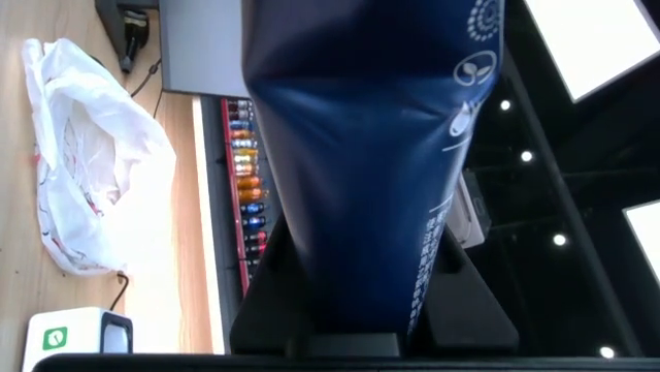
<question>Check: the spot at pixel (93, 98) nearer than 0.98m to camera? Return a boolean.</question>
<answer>True</answer>
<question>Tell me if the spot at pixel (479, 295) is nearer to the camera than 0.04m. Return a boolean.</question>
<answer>False</answer>
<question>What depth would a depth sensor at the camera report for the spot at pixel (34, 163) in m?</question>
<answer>Approximately 0.351m.</answer>
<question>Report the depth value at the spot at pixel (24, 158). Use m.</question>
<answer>Approximately 0.334m.</answer>
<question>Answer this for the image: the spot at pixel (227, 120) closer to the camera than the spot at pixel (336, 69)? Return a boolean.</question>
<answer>False</answer>
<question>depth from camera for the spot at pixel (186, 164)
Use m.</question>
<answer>Approximately 0.802m.</answer>
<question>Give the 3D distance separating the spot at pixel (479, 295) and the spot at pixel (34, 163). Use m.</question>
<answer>Approximately 0.442m.</answer>
